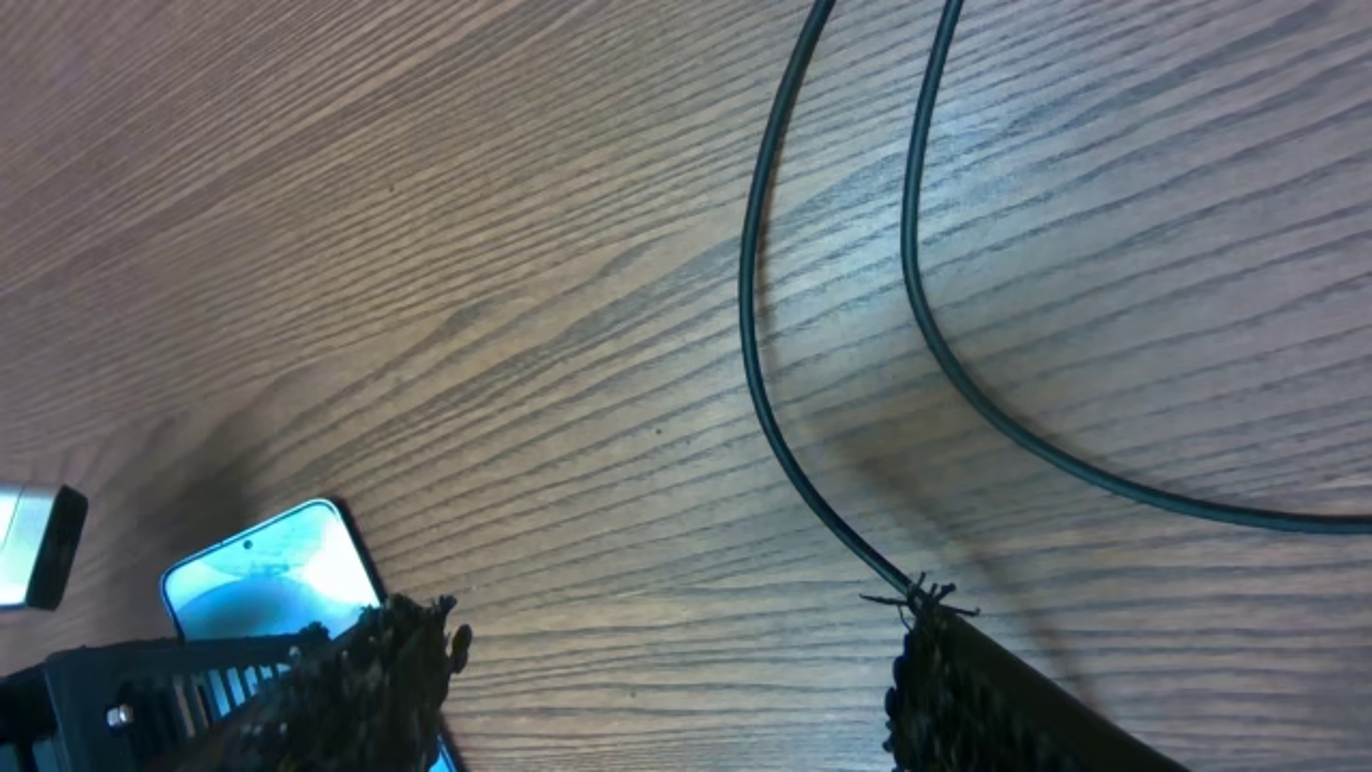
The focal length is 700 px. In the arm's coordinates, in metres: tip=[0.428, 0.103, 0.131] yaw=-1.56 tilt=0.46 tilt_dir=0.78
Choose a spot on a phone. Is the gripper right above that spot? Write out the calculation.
Phone: pixel (284, 577)
Where the gripper would land: (820, 449)
Offset right in the picture ≈ -0.232 m
Offset up in the picture ≈ -0.075 m
Picture right, in the arm's axes = (cos(yaw), sin(yaw)) = (cos(-1.56), sin(-1.56)) = (0.011, -1.000)
Picture up, in the arm's axes = (-sin(yaw), cos(yaw)) = (1.000, 0.011)
Move = offset right * picture right + offset up * picture up = -0.232 * (0.011, -1.000) + (-0.075) * (1.000, 0.011) = (-0.078, 0.231) m
Target = tip + move = (0.428, 0.103) + (-0.078, 0.231) = (0.350, 0.334) m
Length of the move = sqrt((-0.078)^2 + 0.231^2) = 0.244 m
Lined up (within 0.02 m)? 0.244 >= 0.02, so no
